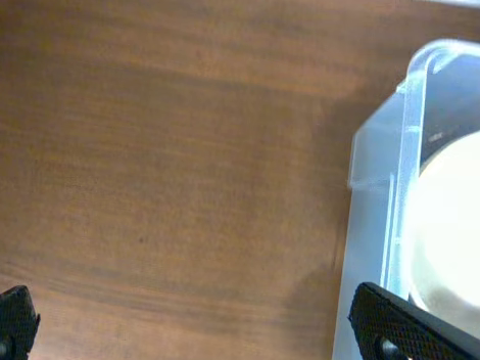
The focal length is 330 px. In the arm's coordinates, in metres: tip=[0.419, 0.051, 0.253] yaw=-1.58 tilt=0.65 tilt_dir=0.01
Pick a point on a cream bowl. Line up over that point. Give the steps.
Cream bowl: pixel (467, 226)
Spot straight below the gripper: (198, 265)
Error right in the picture ≈ 0.269 m
Error up in the picture ≈ 0.041 m
Picture right, in the arm's axes = (cos(yaw), sin(yaw)) = (cos(-1.58), sin(-1.58)) = (-0.009, -1.000)
Picture up, in the arm's axes = (-sin(yaw), cos(yaw)) = (1.000, -0.009)
Move = error right × picture right + error up × picture up = 0.269 × (-0.009, -1.000) + 0.041 × (1.000, -0.009) = (0.039, -0.269) m
New position = tip + move = (0.419, 0.051) + (0.039, -0.269) = (0.458, -0.218) m
Distance to move = √(0.039² + (-0.269)²) = 0.272 m
Lined up before moving (within 0.02 m)? 0.272 ≥ 0.02, so no
